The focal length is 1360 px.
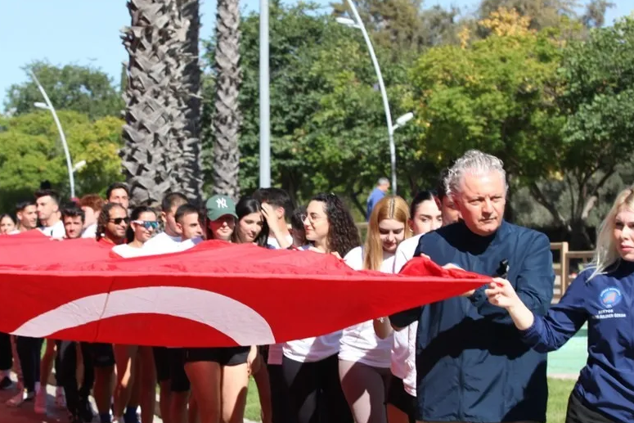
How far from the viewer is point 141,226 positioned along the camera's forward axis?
11133 millimetres

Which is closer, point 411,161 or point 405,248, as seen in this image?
point 405,248

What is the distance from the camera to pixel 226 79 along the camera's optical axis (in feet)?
77.7

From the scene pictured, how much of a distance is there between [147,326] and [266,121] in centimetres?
1890

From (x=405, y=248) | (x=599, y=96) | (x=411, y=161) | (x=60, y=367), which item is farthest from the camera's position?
(x=411, y=161)

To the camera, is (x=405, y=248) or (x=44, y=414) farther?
(x=44, y=414)

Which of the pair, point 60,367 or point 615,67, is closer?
point 60,367

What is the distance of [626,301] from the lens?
554cm

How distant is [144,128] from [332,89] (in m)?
46.0

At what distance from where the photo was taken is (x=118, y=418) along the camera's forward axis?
472 inches

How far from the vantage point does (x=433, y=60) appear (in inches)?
2063

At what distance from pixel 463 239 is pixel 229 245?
3436 mm

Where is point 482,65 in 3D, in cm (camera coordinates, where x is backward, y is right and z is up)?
(-4929, 591, 522)

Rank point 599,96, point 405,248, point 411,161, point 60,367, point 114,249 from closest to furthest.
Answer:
point 405,248, point 114,249, point 60,367, point 599,96, point 411,161

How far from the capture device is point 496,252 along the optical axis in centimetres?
593

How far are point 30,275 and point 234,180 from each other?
54.6 ft

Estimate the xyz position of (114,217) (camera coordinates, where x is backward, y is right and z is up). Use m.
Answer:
(-11.64, -1.75, -0.05)

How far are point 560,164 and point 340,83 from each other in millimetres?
13403

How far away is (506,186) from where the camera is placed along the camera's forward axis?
6050mm

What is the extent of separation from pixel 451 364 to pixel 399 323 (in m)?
0.46

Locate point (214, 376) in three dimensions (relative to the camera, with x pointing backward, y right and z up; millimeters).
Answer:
(-9463, -717, -1160)

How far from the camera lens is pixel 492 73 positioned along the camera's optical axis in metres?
48.9

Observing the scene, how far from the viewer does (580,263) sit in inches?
1082
